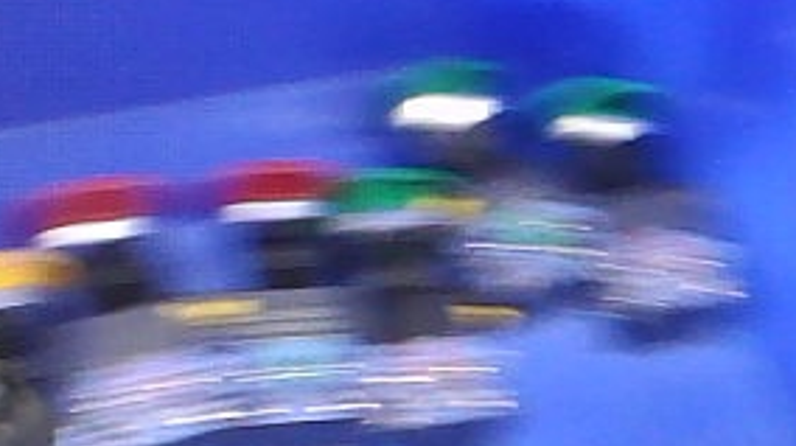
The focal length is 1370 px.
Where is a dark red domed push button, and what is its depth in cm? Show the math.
Location: (96, 220)
Edges: (96, 178), (96, 304)
Span in the image = 304 - 178 = 126 px
Real span: about 3.4 cm
Distance = focal length * real span / span in the image = 1370 * 3.4 / 126 = 37.0 cm
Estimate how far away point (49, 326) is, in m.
0.359
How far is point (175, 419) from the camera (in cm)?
34.9
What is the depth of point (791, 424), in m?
0.399
